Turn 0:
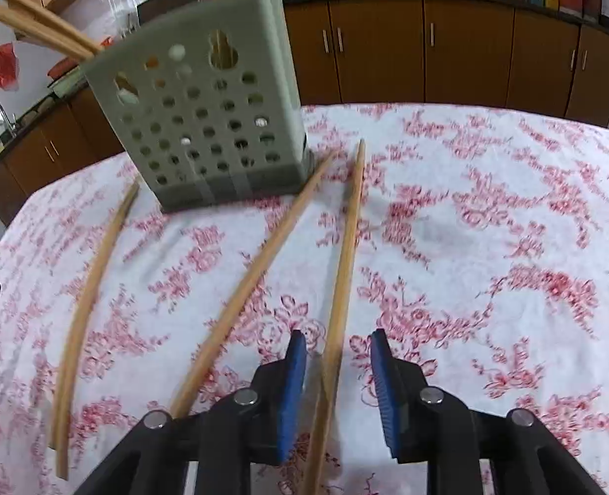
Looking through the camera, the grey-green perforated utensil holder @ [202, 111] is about 6.7 inches away.
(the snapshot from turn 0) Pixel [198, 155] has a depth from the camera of 7.8 inches.
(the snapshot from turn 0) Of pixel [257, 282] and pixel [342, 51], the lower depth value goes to pixel [257, 282].
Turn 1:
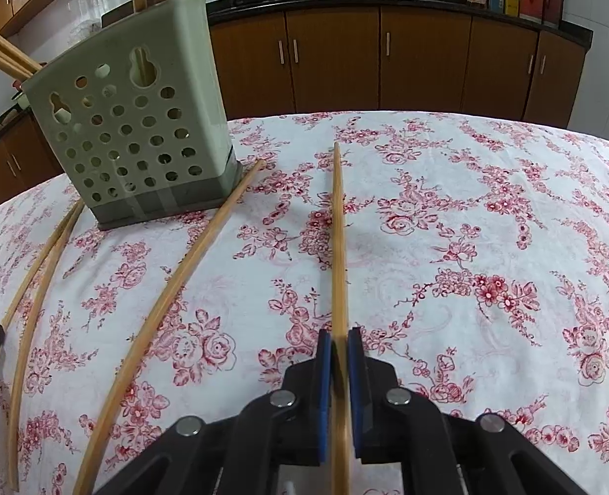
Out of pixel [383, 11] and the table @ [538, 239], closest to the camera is the table @ [538, 239].
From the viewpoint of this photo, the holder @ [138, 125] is 6.3 inches away.
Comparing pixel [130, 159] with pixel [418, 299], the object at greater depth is pixel [130, 159].
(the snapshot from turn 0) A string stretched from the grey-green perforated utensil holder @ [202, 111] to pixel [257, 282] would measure 4.4 inches.
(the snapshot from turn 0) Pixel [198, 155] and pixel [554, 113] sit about 67.3 inches from each other.
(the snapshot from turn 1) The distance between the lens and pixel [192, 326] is 5.7 inches.
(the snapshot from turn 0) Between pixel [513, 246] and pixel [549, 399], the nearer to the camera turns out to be pixel [549, 399].
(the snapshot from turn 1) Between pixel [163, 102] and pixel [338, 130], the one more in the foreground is pixel [163, 102].
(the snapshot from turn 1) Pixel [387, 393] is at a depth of 3.0 inches.
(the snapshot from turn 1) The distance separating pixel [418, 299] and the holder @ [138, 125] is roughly 7.6 inches.
